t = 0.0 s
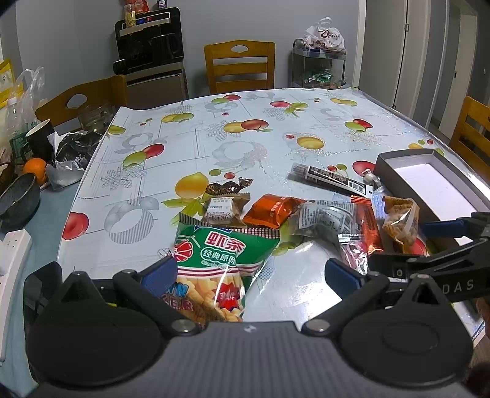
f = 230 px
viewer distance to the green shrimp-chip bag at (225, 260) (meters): 0.17
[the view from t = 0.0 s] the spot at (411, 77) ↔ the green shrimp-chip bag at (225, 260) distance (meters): 2.65
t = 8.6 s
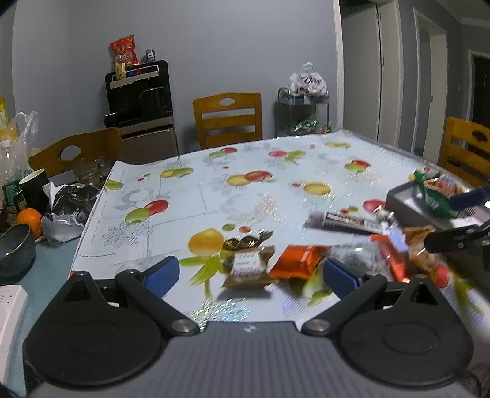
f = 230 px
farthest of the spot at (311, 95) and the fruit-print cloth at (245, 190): spot at (311, 95)
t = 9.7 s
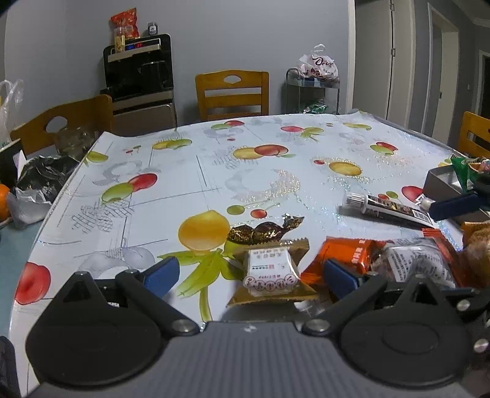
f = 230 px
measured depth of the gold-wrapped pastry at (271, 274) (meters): 0.14
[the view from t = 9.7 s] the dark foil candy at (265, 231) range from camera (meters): 0.20
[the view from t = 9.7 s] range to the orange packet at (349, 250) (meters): 0.16
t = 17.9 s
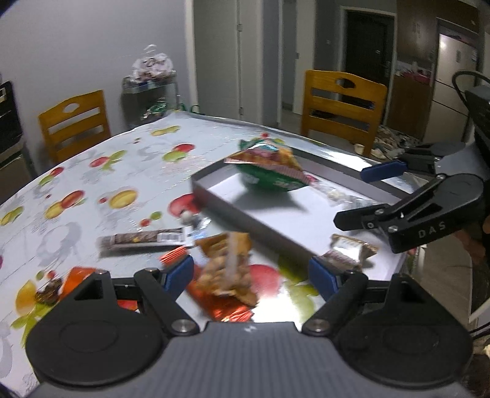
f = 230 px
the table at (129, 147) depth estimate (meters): 0.54
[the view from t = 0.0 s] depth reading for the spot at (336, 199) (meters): 0.31
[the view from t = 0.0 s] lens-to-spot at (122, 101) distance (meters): 0.59
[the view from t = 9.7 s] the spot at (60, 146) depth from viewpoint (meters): 0.37
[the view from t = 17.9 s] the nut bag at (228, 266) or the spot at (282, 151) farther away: spot at (282, 151)
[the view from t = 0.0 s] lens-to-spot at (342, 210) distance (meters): 0.26
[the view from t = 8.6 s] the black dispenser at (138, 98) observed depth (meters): 1.13
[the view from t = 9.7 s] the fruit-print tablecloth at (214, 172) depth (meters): 0.34
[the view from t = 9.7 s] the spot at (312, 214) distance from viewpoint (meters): 0.24
